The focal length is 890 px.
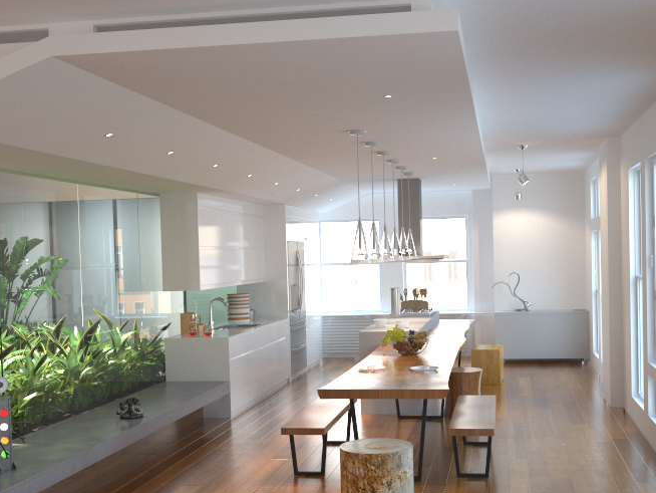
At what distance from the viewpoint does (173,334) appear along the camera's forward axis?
9.32m

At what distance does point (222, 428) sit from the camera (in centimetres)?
839

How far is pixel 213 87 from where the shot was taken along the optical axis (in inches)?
192

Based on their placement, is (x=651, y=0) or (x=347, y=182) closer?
(x=651, y=0)

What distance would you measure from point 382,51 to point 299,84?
0.85 metres

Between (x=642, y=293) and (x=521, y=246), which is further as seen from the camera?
(x=521, y=246)

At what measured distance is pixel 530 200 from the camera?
12.8 meters

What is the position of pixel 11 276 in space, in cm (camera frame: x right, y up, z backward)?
(-222, -21, -635)

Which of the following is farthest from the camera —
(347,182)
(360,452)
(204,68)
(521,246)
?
(521,246)

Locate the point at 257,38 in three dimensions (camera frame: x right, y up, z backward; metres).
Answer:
(-0.30, 0.89, -3.87)

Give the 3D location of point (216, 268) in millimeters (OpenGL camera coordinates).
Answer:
(-1183, -237, -9494)

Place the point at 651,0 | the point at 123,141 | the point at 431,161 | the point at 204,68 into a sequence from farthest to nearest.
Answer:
1. the point at 431,161
2. the point at 123,141
3. the point at 204,68
4. the point at 651,0

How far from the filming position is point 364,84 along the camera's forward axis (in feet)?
15.9

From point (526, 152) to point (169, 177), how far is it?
14.5 ft

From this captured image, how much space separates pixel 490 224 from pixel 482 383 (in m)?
3.48

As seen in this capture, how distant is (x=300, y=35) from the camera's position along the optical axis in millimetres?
3830

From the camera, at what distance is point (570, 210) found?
499 inches

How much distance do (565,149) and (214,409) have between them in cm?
471

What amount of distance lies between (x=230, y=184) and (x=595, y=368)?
574 cm

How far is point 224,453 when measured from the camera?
24.0ft

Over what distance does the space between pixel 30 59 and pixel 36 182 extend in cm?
283

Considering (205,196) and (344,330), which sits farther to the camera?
(344,330)

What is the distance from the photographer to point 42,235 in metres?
6.80
